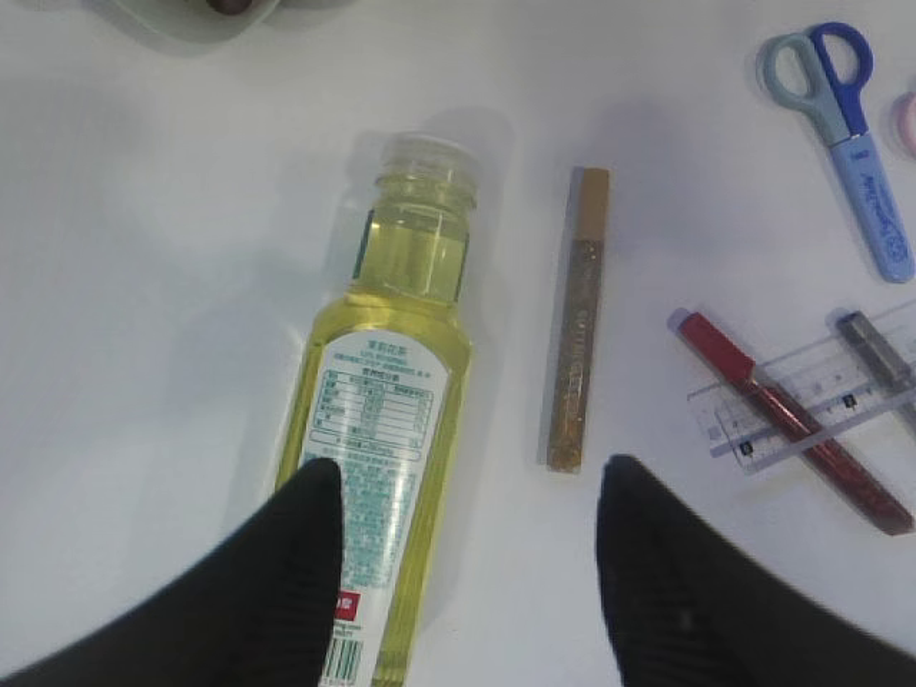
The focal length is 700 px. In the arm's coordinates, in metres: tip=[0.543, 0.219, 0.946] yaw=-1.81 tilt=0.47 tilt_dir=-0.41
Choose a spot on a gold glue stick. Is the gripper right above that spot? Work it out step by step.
Gold glue stick: pixel (578, 337)
Going straight down, the gripper lands at: (437, 446)
Gap right in the picture ≈ 0.062 m
Gap up in the picture ≈ 0.042 m
Picture right, in the arm's axes = (cos(yaw), sin(yaw)) = (cos(-1.81), sin(-1.81)) = (-0.237, -0.972)
Picture up, in the arm's axes = (-sin(yaw), cos(yaw)) = (0.972, -0.237)
Move = gap right × picture right + gap up × picture up = 0.062 × (-0.237, -0.972) + 0.042 × (0.972, -0.237) = (0.026, -0.070) m
New position = tip + move = (0.543, 0.219) + (0.026, -0.070) = (0.569, 0.149) m
Length of the move = √(0.026² + (-0.070)²) = 0.075 m
Lined up (within 0.02 m)? 0.075 ≥ 0.02, so no
